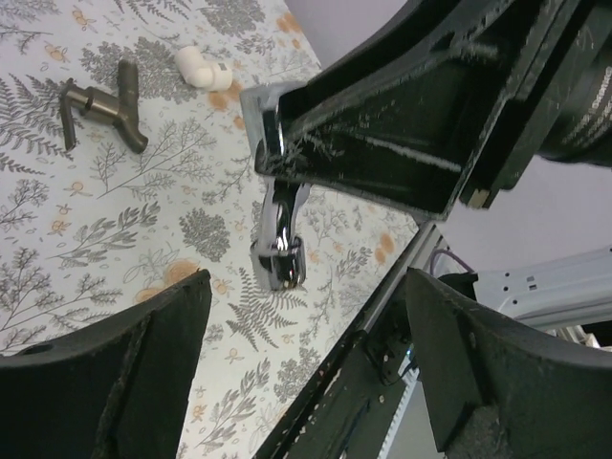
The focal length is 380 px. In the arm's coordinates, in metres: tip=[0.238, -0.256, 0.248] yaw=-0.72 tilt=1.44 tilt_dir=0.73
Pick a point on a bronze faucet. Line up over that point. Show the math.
Bronze faucet: pixel (100, 105)
Spot straight below the gripper: (298, 283)
Error right in the image ≈ -0.076 m
Error up in the image ≈ 0.220 m
Image right, in the arm's axes = (cos(yaw), sin(yaw)) = (cos(-0.72), sin(-0.72)) = (0.752, -0.659)
Image up, in the arm's axes = (-sin(yaw), cos(yaw)) = (0.659, 0.752)
Move = error right × image right + error up × image up = -0.076 × (0.752, -0.659) + 0.220 × (0.659, 0.752) = (0.088, 0.216) m
Target = tip + move = (0.238, -0.256) + (0.088, 0.216) = (0.326, -0.040) m
Length of the move = √(0.088² + 0.216²) = 0.233 m
Already lined up (within 0.02 m)? 0.233 ≥ 0.02, so no
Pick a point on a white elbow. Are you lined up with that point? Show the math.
White elbow: pixel (202, 67)
Spot straight below the gripper: (298, 283)
Error right in the image ≈ 0.005 m (measured in the arm's xy plane; from this camera angle, the point appears left of the landing spot)
Error up in the image ≈ 0.340 m
Image right, in the arm's axes = (cos(yaw), sin(yaw)) = (cos(-0.72), sin(-0.72)) = (0.752, -0.659)
Image up, in the arm's axes = (-sin(yaw), cos(yaw)) = (0.659, 0.752)
Move = error right × image right + error up × image up = 0.005 × (0.752, -0.659) + 0.340 × (0.659, 0.752) = (0.228, 0.252) m
Target = tip + move = (0.238, -0.256) + (0.228, 0.252) = (0.466, -0.004) m
Length of the move = √(0.228² + 0.252²) = 0.340 m
Lined up (within 0.02 m)? 0.340 ≥ 0.02, so no
